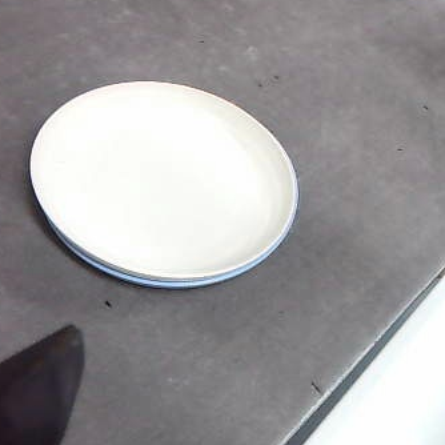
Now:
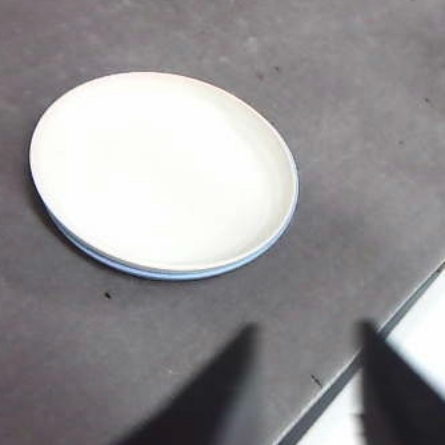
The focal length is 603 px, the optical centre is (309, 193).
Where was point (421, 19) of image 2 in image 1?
[420, 27]
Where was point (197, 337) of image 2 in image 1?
[197, 345]
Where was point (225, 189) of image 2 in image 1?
[225, 197]
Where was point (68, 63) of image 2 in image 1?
[69, 73]
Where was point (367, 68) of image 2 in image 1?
[365, 76]
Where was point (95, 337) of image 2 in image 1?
[95, 346]
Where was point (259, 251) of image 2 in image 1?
[258, 258]
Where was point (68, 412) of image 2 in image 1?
[68, 421]
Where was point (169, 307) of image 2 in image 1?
[169, 315]
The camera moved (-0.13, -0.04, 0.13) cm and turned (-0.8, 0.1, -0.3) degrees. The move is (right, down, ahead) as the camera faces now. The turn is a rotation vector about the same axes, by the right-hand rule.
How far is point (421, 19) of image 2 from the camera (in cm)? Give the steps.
Match in image 1: (420, 27)
Lens distortion: small
Without the rotation = (420, 27) rotated by (0.8, -0.1, 0.3) degrees = (420, 19)
Disparity in x = 420 - 421 = -1 px, too small to triangulate
Depth ≈ 75.2 cm
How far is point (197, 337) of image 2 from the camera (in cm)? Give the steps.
Match in image 1: (197, 345)
Lens distortion: small
Without the rotation = (197, 345) rotated by (0.8, -0.1, 0.3) degrees = (196, 336)
Disparity in x = 196 - 197 = -1 px, too small to triangulate
Depth ≈ 42.7 cm
